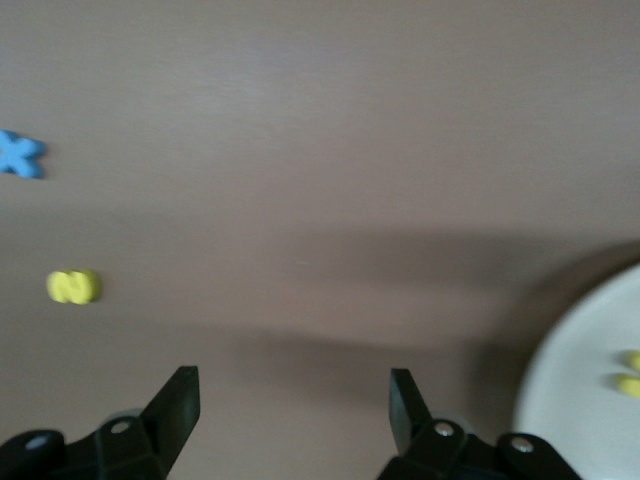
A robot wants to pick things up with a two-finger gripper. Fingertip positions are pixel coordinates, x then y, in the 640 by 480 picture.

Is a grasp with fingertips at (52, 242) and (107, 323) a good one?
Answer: Yes

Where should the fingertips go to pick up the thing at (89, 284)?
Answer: [[72, 252], [83, 317]]

